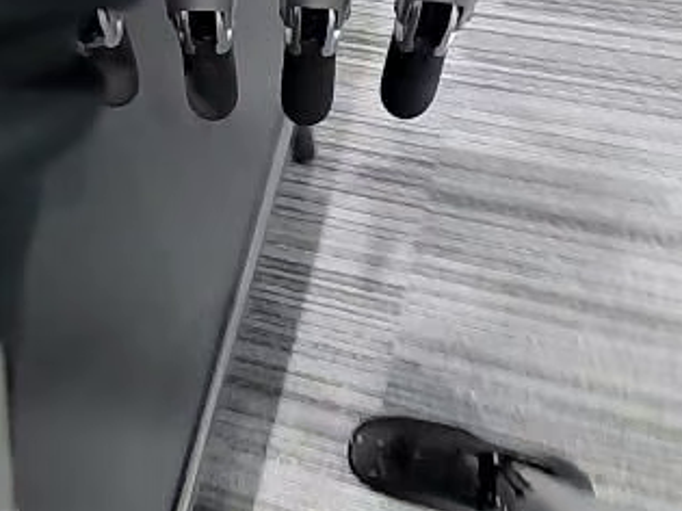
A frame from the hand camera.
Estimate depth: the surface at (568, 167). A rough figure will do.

24 in

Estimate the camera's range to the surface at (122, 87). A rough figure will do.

6 in

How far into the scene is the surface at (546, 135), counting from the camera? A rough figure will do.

24 in

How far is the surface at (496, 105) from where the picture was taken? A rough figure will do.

25 in

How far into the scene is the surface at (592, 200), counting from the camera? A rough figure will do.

24 in

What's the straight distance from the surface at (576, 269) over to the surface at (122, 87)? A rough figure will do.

20 in

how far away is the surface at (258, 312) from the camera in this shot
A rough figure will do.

24 in

